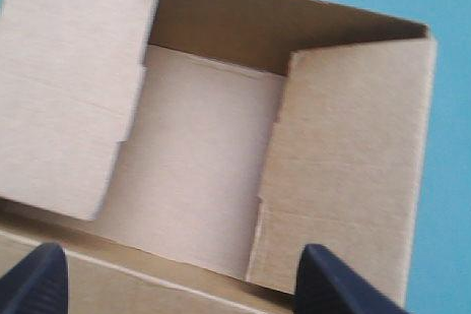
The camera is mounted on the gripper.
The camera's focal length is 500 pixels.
Fingertips to the brown box @ (196, 172), what's the distance? Tell me briefly. Answer: Something like 29.4 cm.
